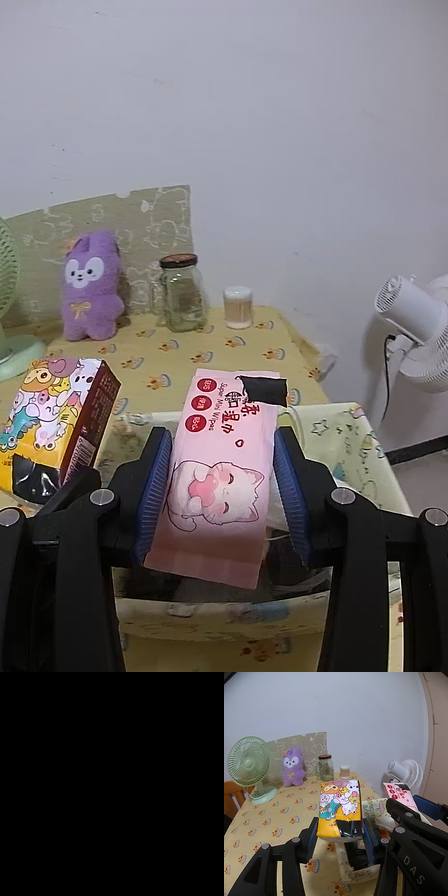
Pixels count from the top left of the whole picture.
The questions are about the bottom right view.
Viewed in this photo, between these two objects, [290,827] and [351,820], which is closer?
[351,820]

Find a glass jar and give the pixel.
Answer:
[325,768]

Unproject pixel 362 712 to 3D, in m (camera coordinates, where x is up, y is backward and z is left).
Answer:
(0.492, -0.584, -0.171)

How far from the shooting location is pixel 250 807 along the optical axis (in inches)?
15.70

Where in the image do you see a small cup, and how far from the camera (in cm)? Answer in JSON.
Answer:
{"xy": [344, 772], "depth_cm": 60.9}

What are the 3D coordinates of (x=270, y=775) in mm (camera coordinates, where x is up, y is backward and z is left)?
(66, -620, 445)

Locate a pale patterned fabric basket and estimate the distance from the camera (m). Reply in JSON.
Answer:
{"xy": [359, 872], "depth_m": 0.097}

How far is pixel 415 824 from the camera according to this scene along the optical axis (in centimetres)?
5.7

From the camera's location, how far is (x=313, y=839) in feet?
0.278

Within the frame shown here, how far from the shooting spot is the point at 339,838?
9.3 centimetres

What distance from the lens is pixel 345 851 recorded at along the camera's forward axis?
0.435ft

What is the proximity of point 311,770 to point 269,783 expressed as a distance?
316 millimetres

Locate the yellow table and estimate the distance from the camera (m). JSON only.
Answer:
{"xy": [269, 818], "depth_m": 0.334}

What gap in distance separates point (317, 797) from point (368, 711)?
65.7 centimetres

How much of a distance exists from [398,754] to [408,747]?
0.470 feet

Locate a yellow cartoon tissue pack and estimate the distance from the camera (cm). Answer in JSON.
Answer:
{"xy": [340, 806], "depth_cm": 11.3}

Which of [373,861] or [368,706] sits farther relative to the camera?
[368,706]

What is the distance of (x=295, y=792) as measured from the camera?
0.513 m

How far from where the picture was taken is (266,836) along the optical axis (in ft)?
0.843

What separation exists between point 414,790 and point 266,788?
933mm

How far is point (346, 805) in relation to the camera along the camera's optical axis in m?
0.113

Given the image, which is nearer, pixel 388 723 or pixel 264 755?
pixel 264 755

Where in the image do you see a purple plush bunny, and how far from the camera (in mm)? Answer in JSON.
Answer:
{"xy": [293, 768], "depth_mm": 546}
